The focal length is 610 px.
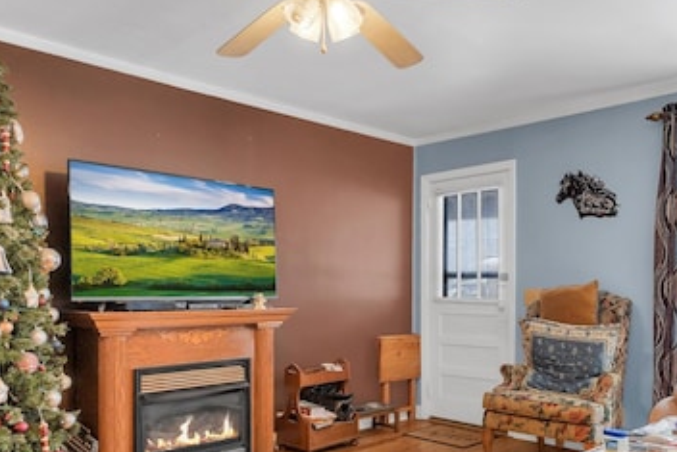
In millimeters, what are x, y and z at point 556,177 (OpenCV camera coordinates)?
(1658, -363, 4458)

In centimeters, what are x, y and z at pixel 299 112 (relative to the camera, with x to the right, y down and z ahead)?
(-27, -84, 475)

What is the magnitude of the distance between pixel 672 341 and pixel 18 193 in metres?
3.69

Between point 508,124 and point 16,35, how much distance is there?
3.29 metres

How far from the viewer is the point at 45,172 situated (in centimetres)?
362

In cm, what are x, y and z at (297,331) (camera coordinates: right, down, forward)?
(-29, 80, 460)

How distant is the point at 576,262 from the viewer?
4.29m

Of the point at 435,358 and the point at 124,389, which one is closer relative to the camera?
the point at 124,389

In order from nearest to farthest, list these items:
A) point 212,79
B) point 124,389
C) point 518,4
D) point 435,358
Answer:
1. point 518,4
2. point 124,389
3. point 212,79
4. point 435,358

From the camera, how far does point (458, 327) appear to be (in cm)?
509

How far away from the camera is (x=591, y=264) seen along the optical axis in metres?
4.19

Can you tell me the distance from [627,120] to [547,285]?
1.32 m

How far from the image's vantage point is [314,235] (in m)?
4.78

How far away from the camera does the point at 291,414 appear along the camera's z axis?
4.31 metres

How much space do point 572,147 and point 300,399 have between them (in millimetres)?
2738

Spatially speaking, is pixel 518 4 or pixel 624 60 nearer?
pixel 518 4

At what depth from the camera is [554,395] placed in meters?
3.57

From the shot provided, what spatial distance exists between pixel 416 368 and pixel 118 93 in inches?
122

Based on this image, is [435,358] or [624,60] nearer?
[624,60]

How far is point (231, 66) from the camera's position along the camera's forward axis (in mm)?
3913

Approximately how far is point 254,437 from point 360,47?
2488 mm

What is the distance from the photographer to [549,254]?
4.46m

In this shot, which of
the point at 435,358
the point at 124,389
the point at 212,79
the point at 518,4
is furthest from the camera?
the point at 435,358
